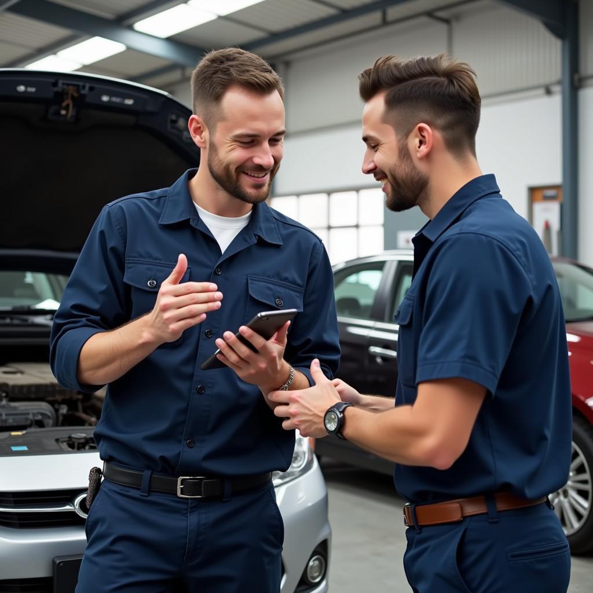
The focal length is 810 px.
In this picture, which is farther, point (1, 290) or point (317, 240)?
point (1, 290)

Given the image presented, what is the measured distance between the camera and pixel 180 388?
5.96ft

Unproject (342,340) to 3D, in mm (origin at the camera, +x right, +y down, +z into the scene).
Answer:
(285, 274, 5027)

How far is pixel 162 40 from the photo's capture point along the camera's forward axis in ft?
42.9

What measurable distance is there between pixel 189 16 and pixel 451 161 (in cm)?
1139

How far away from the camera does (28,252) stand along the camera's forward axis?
11.8 ft

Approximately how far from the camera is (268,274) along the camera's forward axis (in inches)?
77.0

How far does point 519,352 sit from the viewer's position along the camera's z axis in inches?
58.6

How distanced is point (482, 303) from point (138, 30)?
12344 mm

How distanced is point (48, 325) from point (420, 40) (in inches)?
399

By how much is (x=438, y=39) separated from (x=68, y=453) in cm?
1091

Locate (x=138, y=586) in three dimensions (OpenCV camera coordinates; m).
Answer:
(-0.34, 0.62, 1.73)

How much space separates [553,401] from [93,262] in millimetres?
1040

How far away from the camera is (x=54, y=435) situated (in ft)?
9.21

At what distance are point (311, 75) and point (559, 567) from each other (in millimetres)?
13561

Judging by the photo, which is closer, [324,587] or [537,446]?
[537,446]

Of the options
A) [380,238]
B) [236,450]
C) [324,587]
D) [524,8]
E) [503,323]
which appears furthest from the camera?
[380,238]

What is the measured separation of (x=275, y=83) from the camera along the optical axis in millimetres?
1942

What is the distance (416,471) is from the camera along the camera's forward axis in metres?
1.61

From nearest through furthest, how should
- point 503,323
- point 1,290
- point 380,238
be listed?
1. point 503,323
2. point 1,290
3. point 380,238

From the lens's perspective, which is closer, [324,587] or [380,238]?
[324,587]

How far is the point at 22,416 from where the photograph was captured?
3045 millimetres

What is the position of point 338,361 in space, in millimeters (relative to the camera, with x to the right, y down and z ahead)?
(106, 164, 2053)
